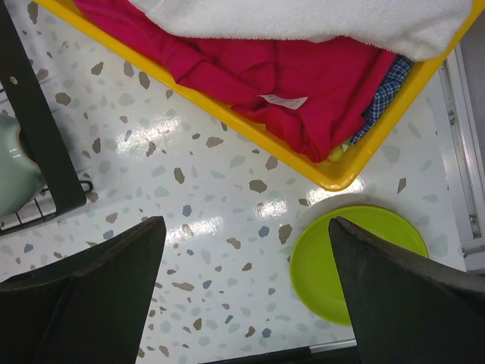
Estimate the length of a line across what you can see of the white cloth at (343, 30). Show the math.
Actual size ≈ 23.2 cm
Edges: (165, 30), (456, 30)
Apparent size = 456 − 165 = 291 px
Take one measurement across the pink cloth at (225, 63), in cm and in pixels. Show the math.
Actual size ≈ 27.1 cm
Edges: (86, 16), (364, 111)
Apparent size = √((364 − 86)² + (111 − 16)²) = 294 px
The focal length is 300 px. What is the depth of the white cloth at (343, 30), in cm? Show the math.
Distance = focal length × actual size ÷ apparent size = 300 × 23.2 ÷ 291 = 23.9 cm
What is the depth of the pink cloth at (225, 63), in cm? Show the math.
Distance = focal length × actual size ÷ apparent size = 300 × 27.1 ÷ 294 = 27.7 cm
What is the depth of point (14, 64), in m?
0.321
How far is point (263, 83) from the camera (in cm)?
27.4
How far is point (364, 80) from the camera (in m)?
0.260
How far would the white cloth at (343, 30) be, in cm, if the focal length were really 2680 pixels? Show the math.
Distance = focal length × actual size ÷ apparent size = 2680 × 23.2 ÷ 291 = 213.7 cm
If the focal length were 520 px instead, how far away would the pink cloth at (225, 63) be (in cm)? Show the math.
Distance = focal length × actual size ÷ apparent size = 520 × 27.1 ÷ 294 = 47.9 cm
